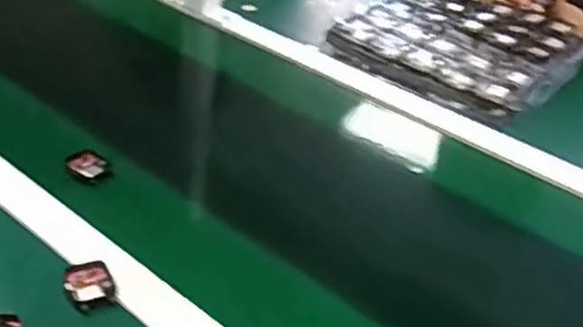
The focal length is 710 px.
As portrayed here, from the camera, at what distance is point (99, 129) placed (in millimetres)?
1146

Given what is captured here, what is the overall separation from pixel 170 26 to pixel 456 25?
41.5 cm

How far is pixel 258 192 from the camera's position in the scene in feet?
3.811

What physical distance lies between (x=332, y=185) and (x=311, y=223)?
69mm

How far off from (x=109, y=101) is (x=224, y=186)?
0.771ft

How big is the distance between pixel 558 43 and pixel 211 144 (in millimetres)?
524

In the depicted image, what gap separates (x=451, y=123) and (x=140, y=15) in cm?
48.9

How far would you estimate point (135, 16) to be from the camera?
106.8 cm

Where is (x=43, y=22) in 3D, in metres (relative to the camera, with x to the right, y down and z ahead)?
(-0.378, -0.217, 1.059)

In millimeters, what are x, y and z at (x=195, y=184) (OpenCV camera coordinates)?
(-162, 35, 1184)

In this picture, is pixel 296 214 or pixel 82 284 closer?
pixel 82 284

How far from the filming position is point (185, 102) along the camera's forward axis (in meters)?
1.141

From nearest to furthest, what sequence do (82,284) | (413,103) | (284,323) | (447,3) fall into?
(82,284) < (284,323) < (413,103) < (447,3)

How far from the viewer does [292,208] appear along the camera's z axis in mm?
1139

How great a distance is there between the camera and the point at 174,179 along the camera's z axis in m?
1.184

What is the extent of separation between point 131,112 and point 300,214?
0.322 meters

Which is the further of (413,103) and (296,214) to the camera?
(296,214)

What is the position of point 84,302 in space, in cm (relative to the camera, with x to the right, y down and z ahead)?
(-16.2, 10.9, 53.9)

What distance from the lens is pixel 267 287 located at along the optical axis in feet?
2.447

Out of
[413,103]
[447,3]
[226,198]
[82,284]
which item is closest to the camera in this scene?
[82,284]

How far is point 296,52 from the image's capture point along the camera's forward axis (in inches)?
38.34

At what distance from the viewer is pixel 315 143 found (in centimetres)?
112.4
